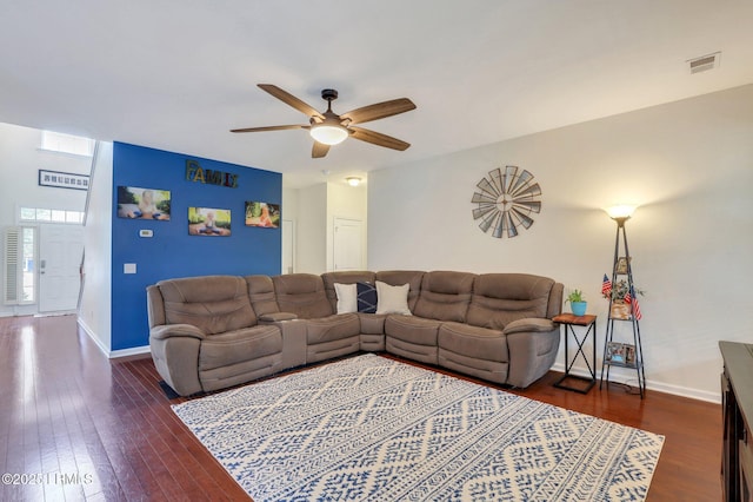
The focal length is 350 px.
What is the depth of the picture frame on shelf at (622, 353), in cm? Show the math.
Endpoints: (605, 355), (636, 355)
True size: about 28.8 cm
Size in the image = 636 - 605 = 31 px
Depth = focal length * true size / size in the image = 350 * 28.8 / 31 = 325.2 cm
